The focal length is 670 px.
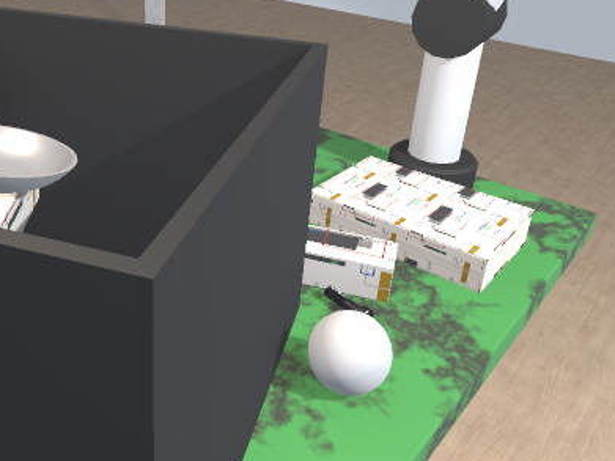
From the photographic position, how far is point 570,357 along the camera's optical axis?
184.6 cm

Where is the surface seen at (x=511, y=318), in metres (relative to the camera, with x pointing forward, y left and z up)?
(0.586, -0.163, -0.069)

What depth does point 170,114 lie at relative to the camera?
493 millimetres

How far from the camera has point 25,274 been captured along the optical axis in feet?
0.681

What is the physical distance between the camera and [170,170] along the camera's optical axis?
0.517 m

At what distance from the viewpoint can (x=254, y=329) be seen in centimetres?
37.8

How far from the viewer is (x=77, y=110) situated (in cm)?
50.8

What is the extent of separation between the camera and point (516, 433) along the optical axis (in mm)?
1592

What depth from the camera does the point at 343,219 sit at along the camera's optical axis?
664 millimetres

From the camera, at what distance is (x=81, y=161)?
530mm

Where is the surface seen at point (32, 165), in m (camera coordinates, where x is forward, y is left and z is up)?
(0.463, 0.200, 0.047)

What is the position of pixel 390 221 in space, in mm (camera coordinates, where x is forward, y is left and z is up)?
(639, -75, 10)
